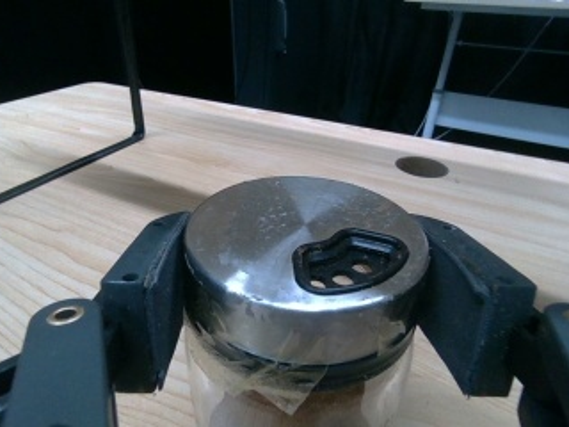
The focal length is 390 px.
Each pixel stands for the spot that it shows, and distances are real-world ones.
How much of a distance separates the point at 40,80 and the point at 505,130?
1.702 meters

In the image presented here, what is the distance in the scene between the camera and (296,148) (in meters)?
0.406

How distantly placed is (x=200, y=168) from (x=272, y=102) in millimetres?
1277

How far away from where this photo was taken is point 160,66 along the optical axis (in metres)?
1.420

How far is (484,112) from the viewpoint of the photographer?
1589mm

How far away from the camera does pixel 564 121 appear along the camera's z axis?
148.4 cm

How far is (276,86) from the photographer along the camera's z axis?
155.8 cm

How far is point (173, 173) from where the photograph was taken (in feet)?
1.138

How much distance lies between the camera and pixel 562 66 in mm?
1480

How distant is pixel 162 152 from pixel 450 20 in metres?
1.546

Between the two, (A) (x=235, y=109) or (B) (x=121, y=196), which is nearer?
(B) (x=121, y=196)

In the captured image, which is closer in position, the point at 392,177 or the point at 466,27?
the point at 392,177

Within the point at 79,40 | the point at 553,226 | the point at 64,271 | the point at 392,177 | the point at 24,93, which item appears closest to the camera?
the point at 64,271

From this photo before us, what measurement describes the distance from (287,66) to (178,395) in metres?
1.596

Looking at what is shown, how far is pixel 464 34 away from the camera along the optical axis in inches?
61.54

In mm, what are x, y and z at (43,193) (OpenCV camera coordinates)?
(-200, -17, 308)

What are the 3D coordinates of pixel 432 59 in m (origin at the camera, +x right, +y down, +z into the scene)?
(0.677, -0.704, 1.799)

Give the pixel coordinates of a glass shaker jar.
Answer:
(306, 258)
